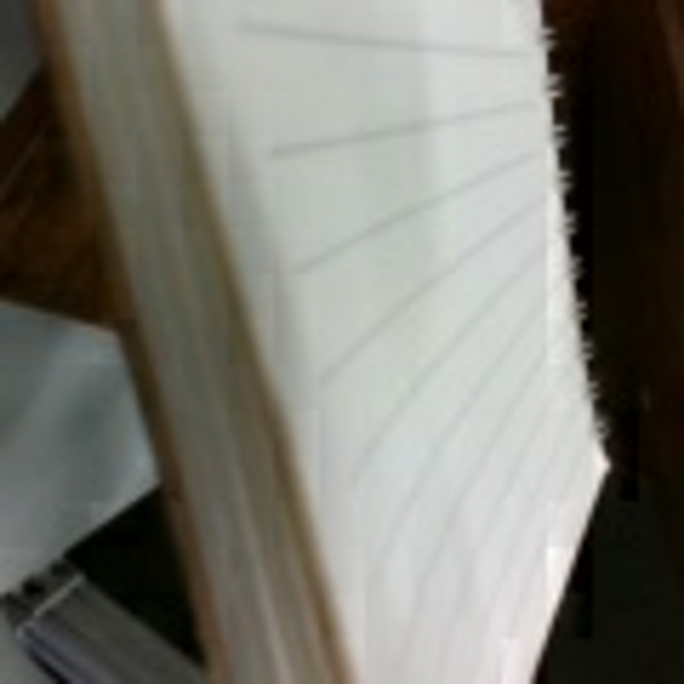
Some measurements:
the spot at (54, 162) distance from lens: 24.9 cm
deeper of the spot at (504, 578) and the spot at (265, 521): the spot at (504, 578)
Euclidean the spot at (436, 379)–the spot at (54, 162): 19.5 cm
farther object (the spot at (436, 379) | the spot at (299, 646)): the spot at (436, 379)
